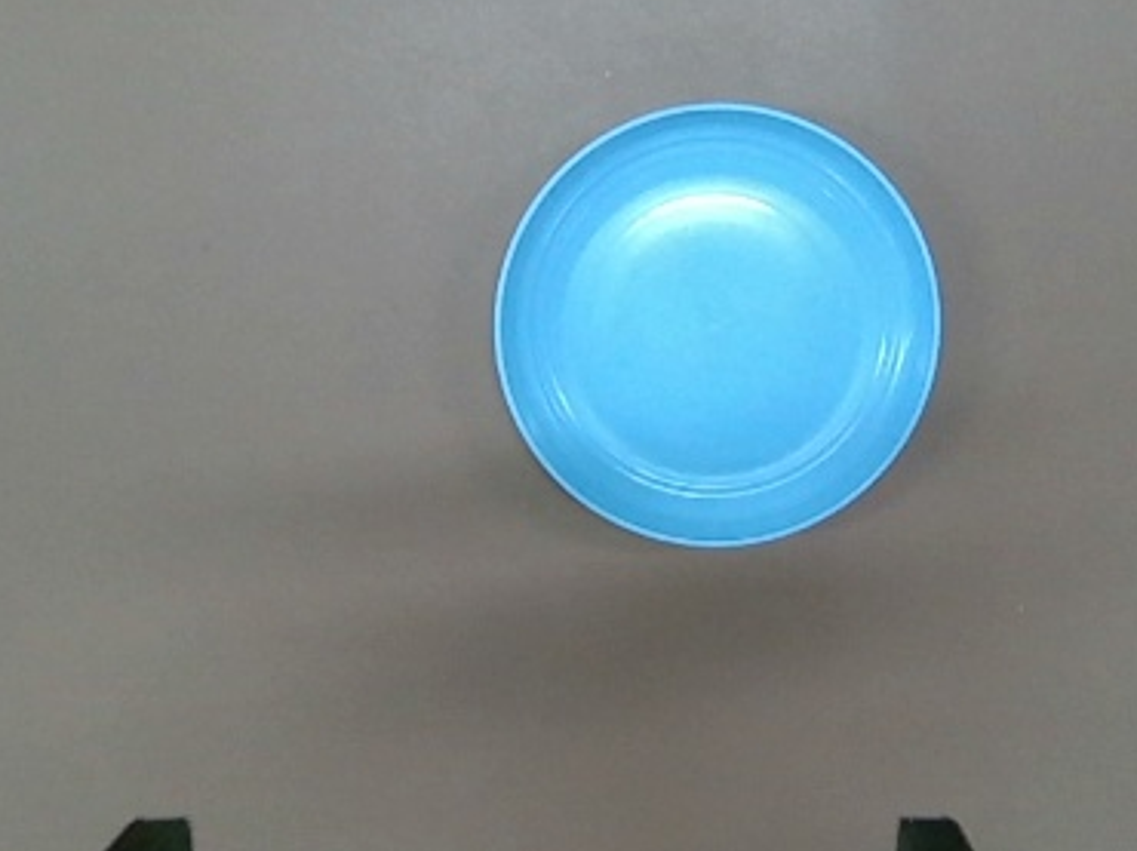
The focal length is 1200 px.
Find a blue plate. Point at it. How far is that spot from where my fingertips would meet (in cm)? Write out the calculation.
Where the fingertips would meet: pixel (549, 844), depth ~ 16.4 cm
Blue plate: pixel (720, 302), depth ~ 54.3 cm
Forward = object depth - fingertip depth = 54.3 - 16.4 = 37.9 cm
Right of the fingertips ~ 5.4 cm
Down from the fingertips ~ -10.4 cm
Total distance = sqrt(forward**2 + right**2 + down**2) = sqrt(37.9**2 + 5.4**2 + (-10.4)**2) = 39.7 cm
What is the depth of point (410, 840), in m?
0.589
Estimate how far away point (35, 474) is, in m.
0.562
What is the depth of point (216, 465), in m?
0.561
